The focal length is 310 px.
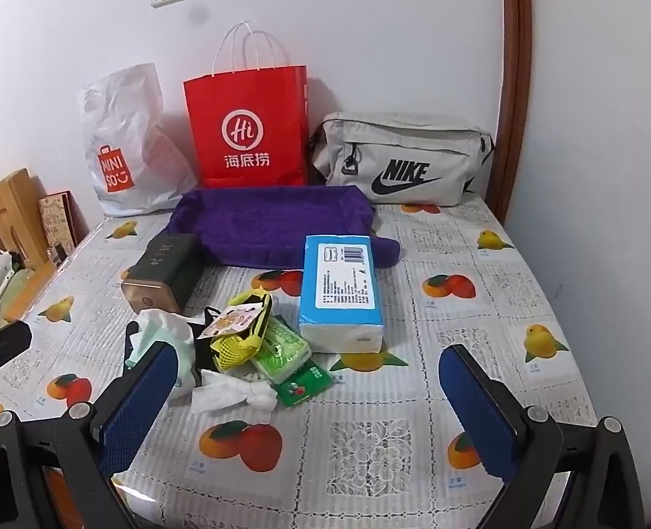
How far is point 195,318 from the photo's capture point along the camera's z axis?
378mm

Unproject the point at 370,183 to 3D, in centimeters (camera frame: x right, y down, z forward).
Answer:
(8.9, -15.8, 59.8)

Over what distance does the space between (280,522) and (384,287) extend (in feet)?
1.062

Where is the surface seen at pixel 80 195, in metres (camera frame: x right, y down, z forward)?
(-0.775, -0.214, 0.752)

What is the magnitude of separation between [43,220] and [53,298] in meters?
0.620

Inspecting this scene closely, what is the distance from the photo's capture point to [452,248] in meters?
0.509

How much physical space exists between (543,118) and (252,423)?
0.767 meters

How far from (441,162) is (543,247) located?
304 mm

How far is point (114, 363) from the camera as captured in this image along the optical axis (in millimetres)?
320

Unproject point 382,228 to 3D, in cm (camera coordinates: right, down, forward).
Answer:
(10.4, -6.3, 55.6)

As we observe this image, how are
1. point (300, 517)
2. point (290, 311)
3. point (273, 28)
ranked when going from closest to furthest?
1. point (300, 517)
2. point (290, 311)
3. point (273, 28)

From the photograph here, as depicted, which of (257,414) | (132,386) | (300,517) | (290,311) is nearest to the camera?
(132,386)

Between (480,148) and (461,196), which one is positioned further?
(461,196)

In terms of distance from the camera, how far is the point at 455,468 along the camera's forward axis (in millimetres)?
234

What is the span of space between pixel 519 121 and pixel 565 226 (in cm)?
27.9

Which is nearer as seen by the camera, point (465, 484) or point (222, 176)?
point (465, 484)

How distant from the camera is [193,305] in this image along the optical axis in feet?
1.346

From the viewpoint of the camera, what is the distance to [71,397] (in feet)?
0.886

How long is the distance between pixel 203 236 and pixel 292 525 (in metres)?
0.478

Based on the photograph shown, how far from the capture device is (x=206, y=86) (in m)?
0.501

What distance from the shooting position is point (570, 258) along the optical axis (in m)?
0.480

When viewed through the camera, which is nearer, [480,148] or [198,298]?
[198,298]

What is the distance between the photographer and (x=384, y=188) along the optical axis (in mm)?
598
